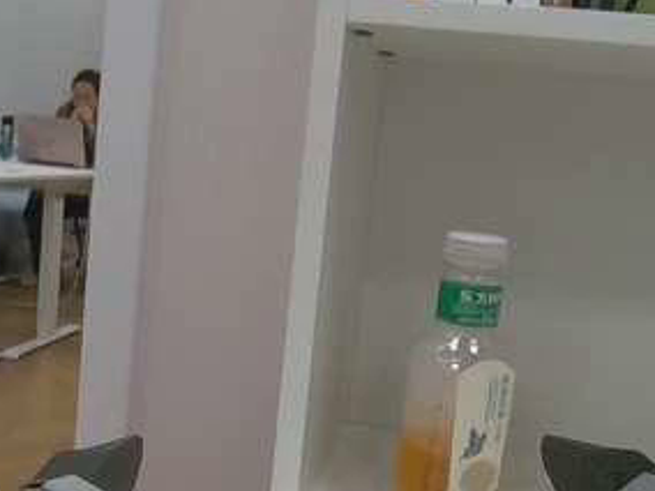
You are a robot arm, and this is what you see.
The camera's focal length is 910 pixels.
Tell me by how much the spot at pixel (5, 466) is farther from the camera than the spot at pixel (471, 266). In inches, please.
75.0 inches
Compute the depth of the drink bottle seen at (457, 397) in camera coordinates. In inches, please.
22.4 inches
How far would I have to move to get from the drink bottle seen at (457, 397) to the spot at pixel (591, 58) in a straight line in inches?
9.7 inches
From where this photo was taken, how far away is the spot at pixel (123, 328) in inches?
33.8 inches
